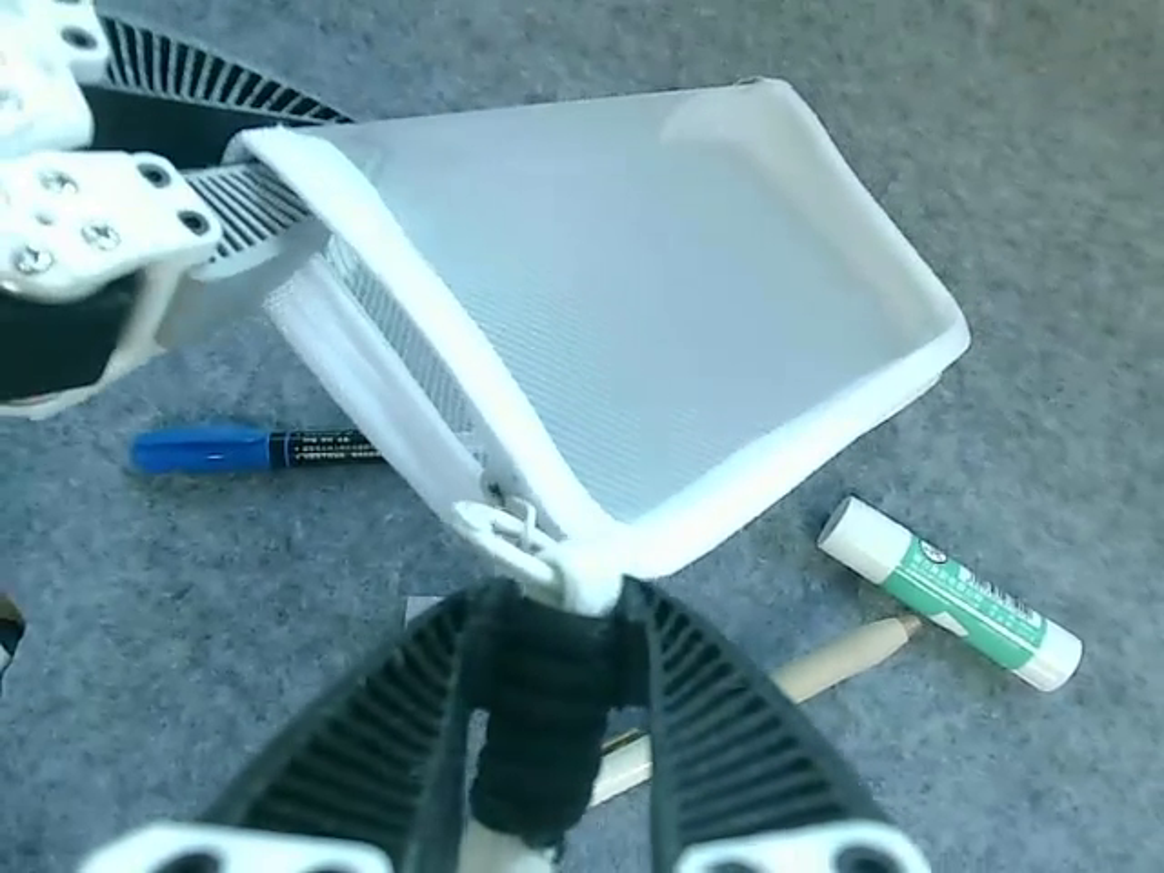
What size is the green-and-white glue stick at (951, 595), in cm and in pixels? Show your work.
True size ≈ 8.3 cm
Edges: (832, 519), (1072, 672)
Apparent size = sqrt((1072 - 832)^2 + (672 - 519)^2) = 285 px
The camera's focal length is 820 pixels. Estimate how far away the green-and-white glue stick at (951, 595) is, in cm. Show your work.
Depth = focal length * true size / apparent size = 820 * 8.3 / 285 = 23.9 cm
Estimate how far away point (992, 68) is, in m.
0.345
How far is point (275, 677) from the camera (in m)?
0.233
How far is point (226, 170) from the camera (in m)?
0.156
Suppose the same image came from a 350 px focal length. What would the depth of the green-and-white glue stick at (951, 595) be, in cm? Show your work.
Depth = focal length * true size / apparent size = 350 * 8.3 / 285 = 10.2 cm
